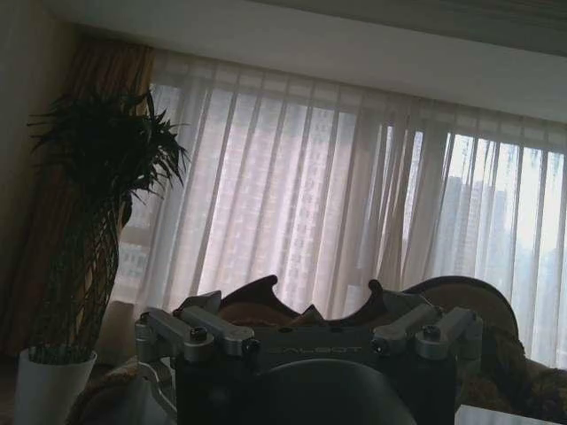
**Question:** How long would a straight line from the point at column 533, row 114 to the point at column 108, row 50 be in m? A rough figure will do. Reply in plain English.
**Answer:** Somewhere around 3.0 m.

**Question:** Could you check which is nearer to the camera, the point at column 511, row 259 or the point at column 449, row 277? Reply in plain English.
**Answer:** The point at column 449, row 277 sits closer.

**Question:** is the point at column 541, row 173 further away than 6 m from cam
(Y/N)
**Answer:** N.

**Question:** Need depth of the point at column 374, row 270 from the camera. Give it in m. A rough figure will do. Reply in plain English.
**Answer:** 2.5 m.

